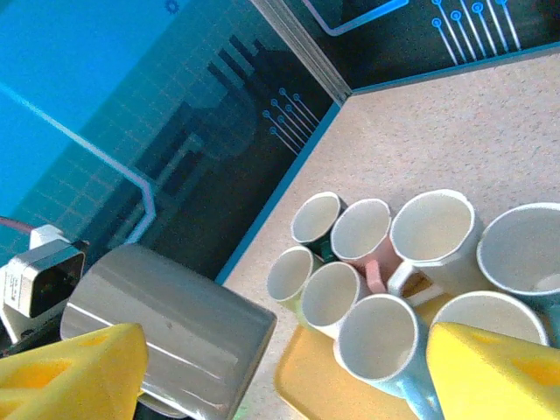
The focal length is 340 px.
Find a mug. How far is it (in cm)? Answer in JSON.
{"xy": [381, 341], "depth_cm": 36.4}
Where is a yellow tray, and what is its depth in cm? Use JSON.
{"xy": [311, 382], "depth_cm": 45.3}
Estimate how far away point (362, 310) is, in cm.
35.0
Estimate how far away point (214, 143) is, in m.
0.78
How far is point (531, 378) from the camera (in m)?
0.06
